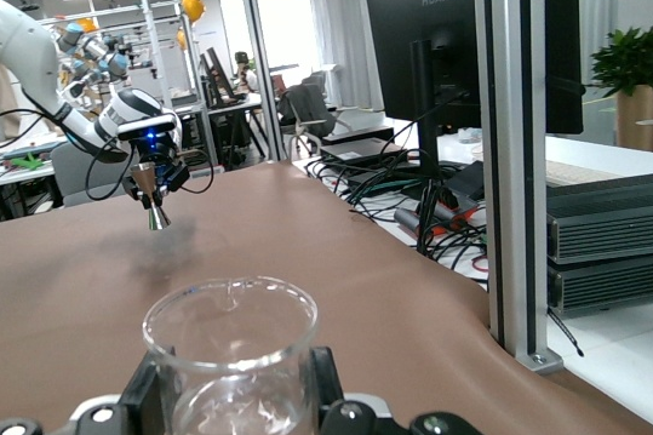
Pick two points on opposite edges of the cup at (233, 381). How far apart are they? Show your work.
Real span ≈ 4.4 cm
Endpoints: (161, 381), (313, 381)
Apparent span = 313 - 161 = 152 px
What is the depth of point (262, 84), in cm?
151.2
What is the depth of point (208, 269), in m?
0.831
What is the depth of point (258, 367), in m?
0.124
